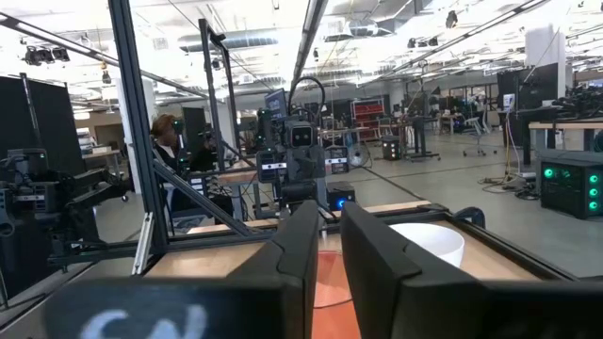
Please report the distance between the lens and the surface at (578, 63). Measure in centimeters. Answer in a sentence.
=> The distance from the camera to the surface at (578, 63) is 363.5 cm.
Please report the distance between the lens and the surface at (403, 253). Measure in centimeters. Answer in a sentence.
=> The distance from the camera to the surface at (403, 253) is 6.7 cm.
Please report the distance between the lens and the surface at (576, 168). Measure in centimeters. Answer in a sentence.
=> The distance from the camera to the surface at (576, 168) is 269.4 cm.
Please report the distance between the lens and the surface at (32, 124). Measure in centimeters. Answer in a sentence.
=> The distance from the camera to the surface at (32, 124) is 276.0 cm.
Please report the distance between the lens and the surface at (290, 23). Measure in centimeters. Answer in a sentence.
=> The distance from the camera to the surface at (290, 23) is 475.6 cm.
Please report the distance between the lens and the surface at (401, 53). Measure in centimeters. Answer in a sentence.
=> The distance from the camera to the surface at (401, 53) is 509.2 cm.
